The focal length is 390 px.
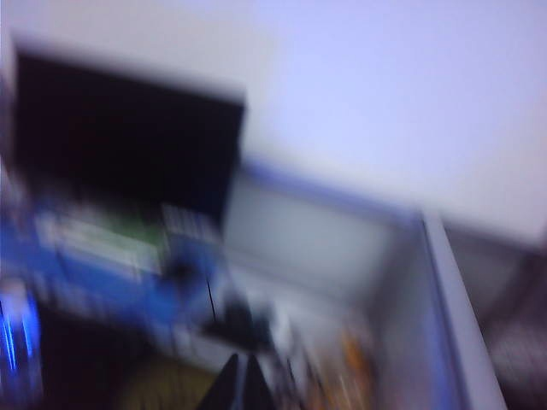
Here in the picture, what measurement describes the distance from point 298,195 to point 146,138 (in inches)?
13.96

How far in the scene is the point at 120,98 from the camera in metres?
0.738

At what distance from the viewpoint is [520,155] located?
0.739 m

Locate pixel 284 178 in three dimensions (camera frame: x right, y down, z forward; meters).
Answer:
(0.013, -0.058, 0.878)

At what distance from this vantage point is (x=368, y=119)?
788 millimetres

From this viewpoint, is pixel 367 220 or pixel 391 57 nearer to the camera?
pixel 391 57

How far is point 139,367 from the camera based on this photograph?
73.2 centimetres

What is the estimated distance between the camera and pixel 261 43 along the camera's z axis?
0.789 m

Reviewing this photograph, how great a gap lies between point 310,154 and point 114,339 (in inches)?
21.47

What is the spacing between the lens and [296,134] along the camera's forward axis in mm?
841

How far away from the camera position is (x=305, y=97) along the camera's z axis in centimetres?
80.6

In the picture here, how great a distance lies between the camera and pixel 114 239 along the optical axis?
908 mm

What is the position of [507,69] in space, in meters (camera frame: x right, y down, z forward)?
(0.405, -0.238, 0.691)

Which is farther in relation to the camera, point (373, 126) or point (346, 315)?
point (346, 315)

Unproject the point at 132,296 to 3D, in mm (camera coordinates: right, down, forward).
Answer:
(-304, 195, 815)

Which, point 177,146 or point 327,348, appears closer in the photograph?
point 177,146

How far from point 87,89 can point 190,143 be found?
22.7 cm

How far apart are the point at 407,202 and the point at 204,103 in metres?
0.464

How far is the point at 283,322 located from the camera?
3.092 ft

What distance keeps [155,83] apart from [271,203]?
378 mm

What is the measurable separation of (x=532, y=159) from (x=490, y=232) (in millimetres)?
165
